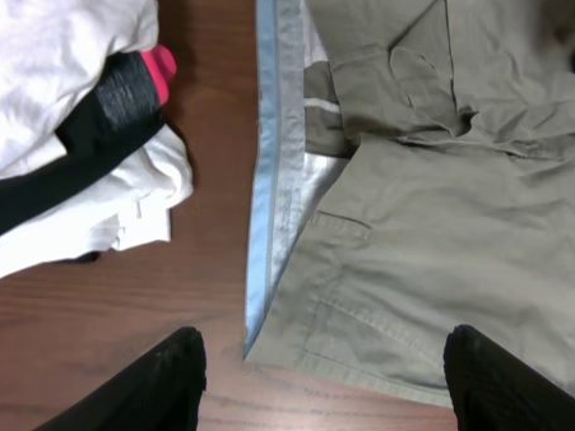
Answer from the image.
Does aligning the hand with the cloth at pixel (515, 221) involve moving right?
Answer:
Yep
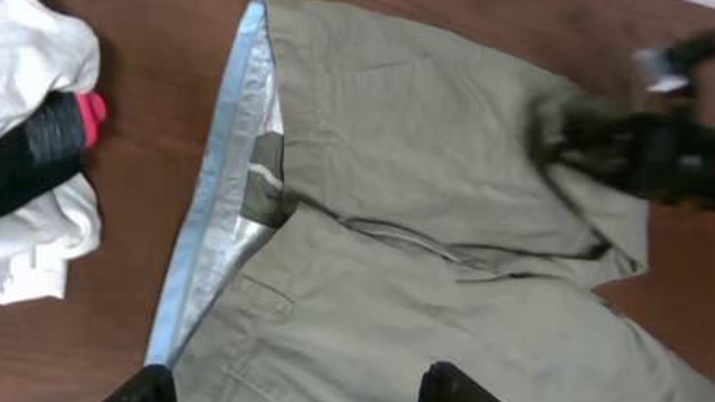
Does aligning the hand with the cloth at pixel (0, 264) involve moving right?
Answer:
Nope
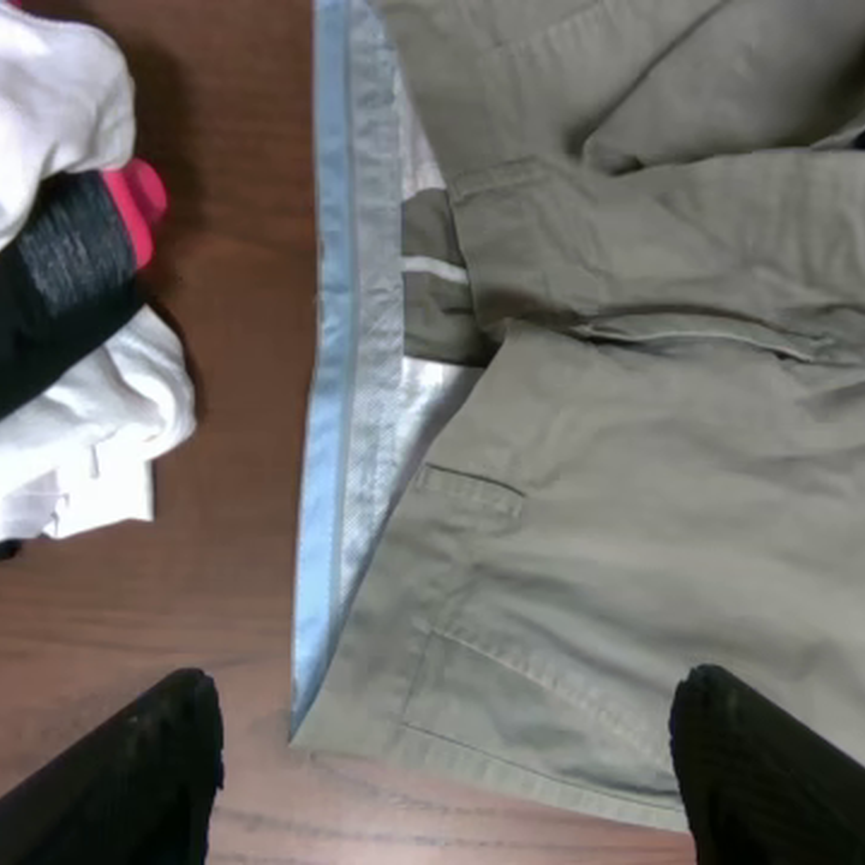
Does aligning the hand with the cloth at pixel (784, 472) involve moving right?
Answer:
Yep
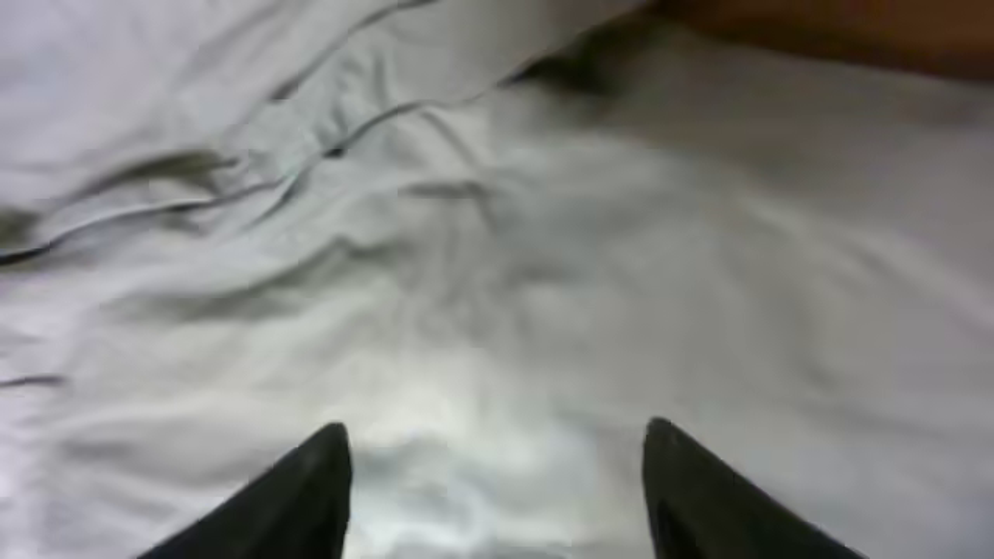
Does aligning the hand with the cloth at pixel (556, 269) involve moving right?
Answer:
Yep
